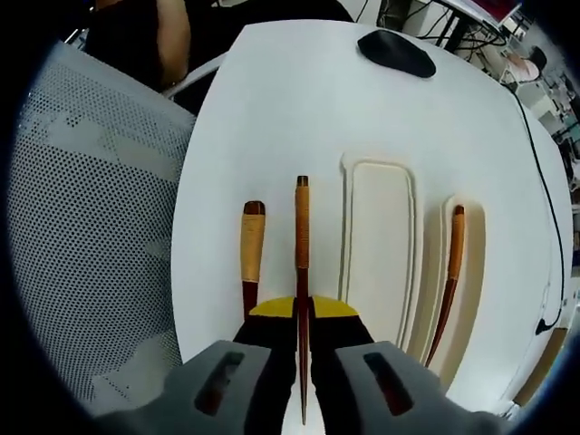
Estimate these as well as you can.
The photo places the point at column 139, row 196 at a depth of one hundred twenty millimetres.
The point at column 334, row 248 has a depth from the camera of one hundred twenty-seven millimetres.
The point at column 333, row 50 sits one hundred sixty-five millimetres from the camera.
